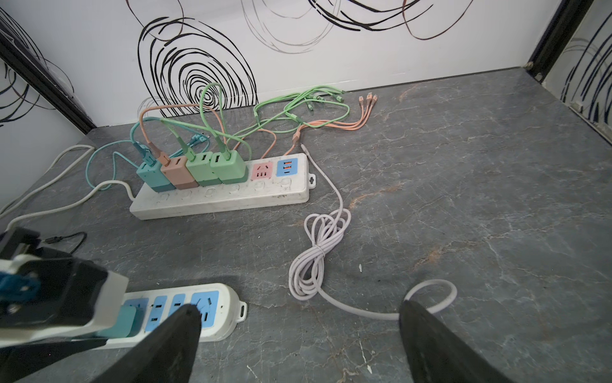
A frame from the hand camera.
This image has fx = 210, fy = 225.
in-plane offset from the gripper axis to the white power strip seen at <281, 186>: 30mm left, 50mm down
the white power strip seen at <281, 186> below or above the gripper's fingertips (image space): above
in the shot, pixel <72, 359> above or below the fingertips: below
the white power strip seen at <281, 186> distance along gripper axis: 225mm
